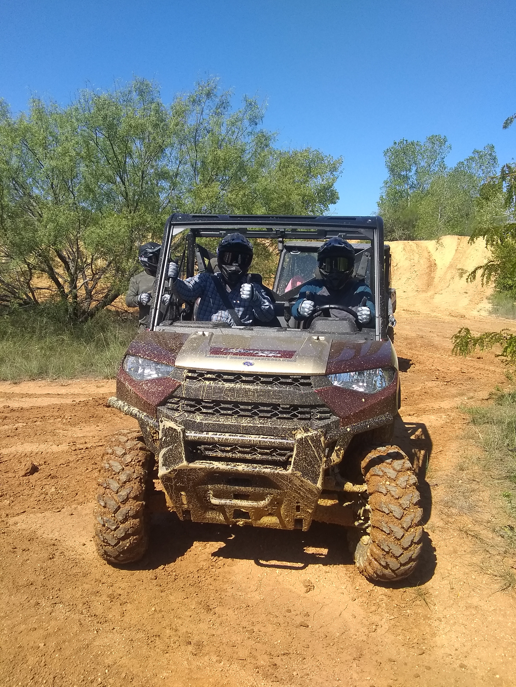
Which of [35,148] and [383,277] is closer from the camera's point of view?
[383,277]

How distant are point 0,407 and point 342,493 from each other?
5.48 m

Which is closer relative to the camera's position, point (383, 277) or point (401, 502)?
point (401, 502)

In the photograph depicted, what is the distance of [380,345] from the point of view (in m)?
3.48

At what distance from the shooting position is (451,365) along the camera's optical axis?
10.7m

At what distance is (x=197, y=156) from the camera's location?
1217cm

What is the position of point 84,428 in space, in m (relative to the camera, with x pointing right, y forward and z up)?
(-2.09, 6.43, -1.02)

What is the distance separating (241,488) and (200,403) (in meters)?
0.53

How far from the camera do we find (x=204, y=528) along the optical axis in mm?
4128

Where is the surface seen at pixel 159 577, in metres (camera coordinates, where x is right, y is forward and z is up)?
(-0.64, 3.48, -1.52)

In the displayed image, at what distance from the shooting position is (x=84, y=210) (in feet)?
33.8

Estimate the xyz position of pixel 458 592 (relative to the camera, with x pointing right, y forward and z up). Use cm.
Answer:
(127, 339, -158)

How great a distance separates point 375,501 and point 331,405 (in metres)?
0.67

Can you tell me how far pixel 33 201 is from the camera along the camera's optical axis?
399 inches

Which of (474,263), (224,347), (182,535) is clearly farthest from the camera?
(474,263)

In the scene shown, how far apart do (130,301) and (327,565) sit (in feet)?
15.3

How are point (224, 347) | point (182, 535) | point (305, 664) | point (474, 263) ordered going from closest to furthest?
point (305, 664) → point (224, 347) → point (182, 535) → point (474, 263)

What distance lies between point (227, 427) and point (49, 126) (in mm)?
9361

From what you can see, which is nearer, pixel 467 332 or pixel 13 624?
pixel 13 624

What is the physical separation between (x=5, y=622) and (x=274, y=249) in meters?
10.0

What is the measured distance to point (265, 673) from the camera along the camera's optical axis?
269 centimetres

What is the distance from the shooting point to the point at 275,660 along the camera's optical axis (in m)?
2.78

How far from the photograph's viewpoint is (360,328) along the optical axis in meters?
3.80
